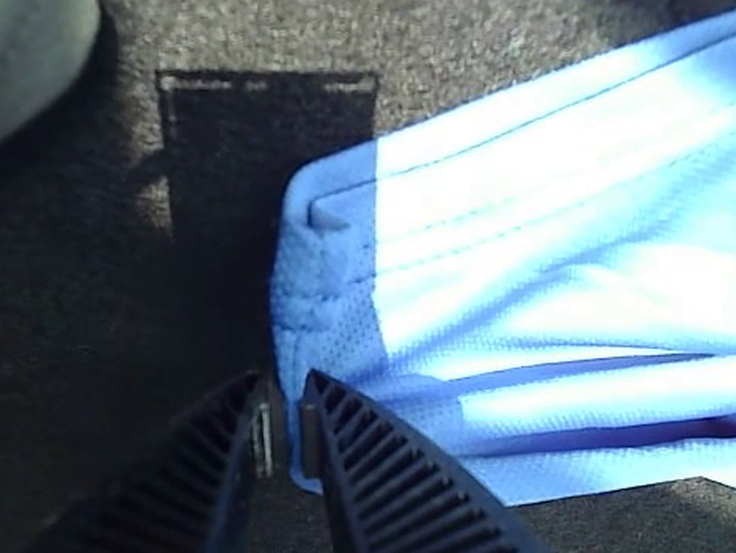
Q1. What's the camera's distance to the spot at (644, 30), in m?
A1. It's about 0.141 m away.

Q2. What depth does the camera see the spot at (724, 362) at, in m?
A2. About 0.173 m from the camera.

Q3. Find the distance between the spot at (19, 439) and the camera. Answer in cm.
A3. About 19.3 cm.

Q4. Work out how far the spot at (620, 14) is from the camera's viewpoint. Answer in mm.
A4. Close to 140 mm.

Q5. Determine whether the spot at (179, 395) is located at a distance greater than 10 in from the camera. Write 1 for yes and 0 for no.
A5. 0

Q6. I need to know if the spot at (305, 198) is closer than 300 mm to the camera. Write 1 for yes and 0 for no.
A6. 1

